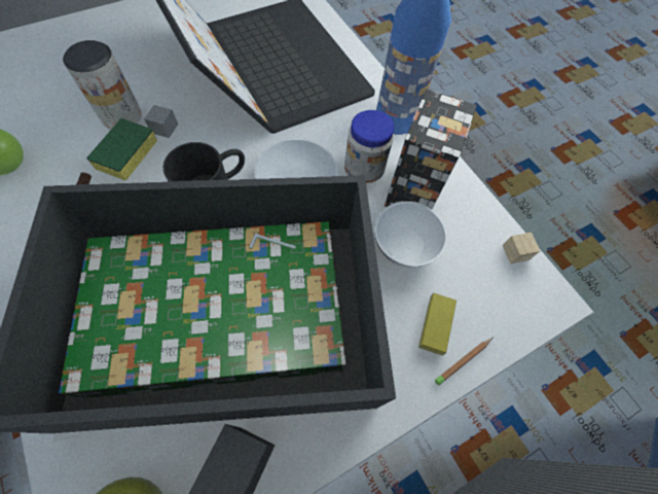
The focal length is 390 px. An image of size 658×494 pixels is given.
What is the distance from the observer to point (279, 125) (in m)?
0.66

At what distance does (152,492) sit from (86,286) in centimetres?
24.3

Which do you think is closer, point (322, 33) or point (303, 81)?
point (303, 81)

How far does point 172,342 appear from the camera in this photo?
17.62 inches

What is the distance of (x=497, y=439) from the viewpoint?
1.06 meters

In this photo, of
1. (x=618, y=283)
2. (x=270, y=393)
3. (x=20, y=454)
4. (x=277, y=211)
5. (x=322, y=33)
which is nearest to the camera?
(x=270, y=393)

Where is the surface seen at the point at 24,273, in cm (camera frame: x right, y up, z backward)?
(-31.9, -2.7, -40.9)

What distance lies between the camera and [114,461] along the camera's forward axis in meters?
0.44

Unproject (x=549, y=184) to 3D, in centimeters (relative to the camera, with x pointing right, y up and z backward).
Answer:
(82.0, 23.1, -145.7)

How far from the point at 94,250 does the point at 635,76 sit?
2.22 m

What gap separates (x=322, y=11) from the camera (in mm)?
820

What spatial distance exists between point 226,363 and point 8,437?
38.71 inches

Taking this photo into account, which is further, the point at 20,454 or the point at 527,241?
the point at 20,454

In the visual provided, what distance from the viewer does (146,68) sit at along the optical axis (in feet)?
2.37

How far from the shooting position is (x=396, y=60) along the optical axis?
1.835 feet

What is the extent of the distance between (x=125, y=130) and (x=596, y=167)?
1.62 m

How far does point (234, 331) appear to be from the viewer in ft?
1.50
